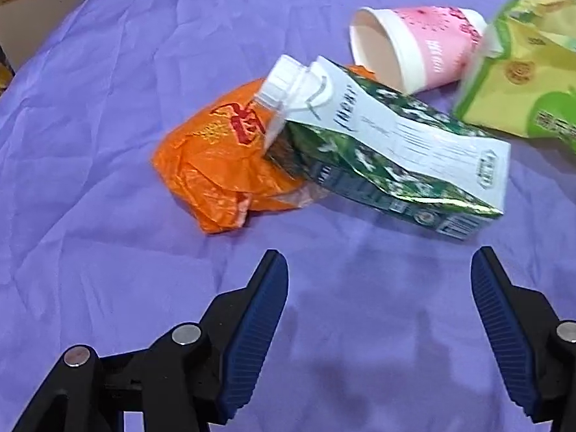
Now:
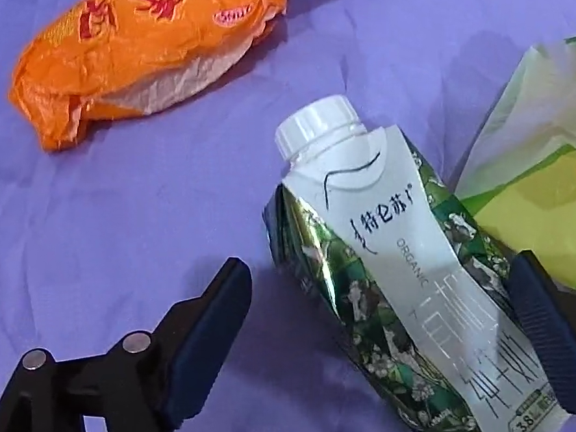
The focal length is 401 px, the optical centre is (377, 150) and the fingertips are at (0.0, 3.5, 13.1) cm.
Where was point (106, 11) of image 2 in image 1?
[253, 118]
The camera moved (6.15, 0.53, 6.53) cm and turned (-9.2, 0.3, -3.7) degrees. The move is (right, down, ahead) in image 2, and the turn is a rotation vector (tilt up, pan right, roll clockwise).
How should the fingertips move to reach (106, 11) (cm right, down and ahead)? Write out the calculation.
Same point in image 1: (253, 118)
Lens distortion: too large to triangulate
Depth: about 14.8 cm
Right of the camera: about -12.7 cm
Down from the camera: about -6.5 cm
Offset = (right, down, depth) - fingertips = (-12.7, -6.5, 14.8) - (0.0, 3.5, 13.1) = (-12.7, -10.0, 1.7) cm
Would the fingertips close on that exact spot? no
